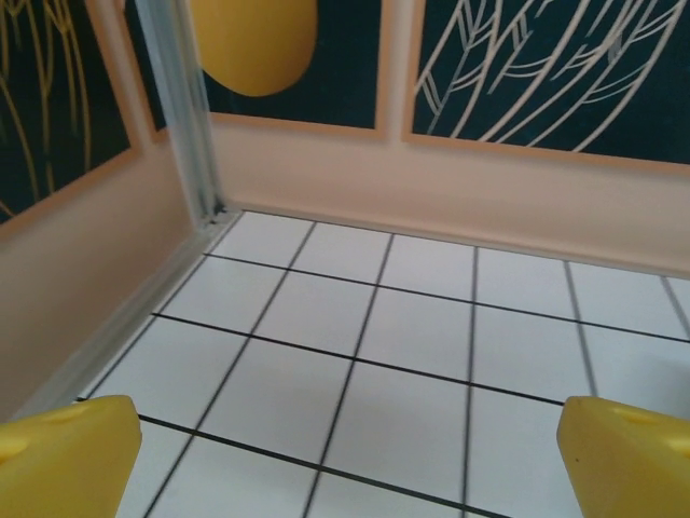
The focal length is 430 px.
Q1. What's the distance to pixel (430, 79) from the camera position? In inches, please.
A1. approx. 17.6 in

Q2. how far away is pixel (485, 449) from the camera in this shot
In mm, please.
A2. approx. 311 mm

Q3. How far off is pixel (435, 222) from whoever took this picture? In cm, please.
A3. approx. 53.9 cm

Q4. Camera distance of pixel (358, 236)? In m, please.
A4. approx. 0.521 m

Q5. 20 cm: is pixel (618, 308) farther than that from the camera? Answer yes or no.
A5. yes

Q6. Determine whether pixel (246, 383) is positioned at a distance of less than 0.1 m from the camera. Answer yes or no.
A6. no

